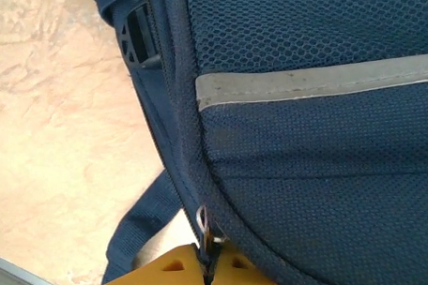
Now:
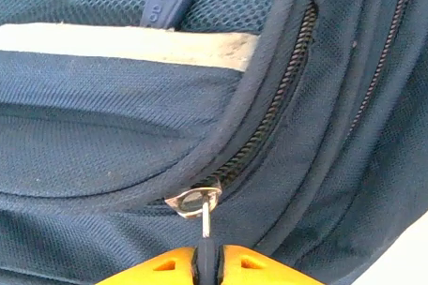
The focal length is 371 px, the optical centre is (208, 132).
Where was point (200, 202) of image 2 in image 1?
moved
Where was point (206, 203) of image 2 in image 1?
moved
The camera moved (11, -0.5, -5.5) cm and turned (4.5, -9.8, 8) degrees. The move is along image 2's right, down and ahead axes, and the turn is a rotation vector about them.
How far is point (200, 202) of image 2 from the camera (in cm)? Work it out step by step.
Match in image 1: it moved, so can't triangulate
Depth by eye ≈ 9.4 cm
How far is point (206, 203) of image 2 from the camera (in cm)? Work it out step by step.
Match in image 1: it moved, so can't triangulate
Depth by eye ≈ 9.3 cm
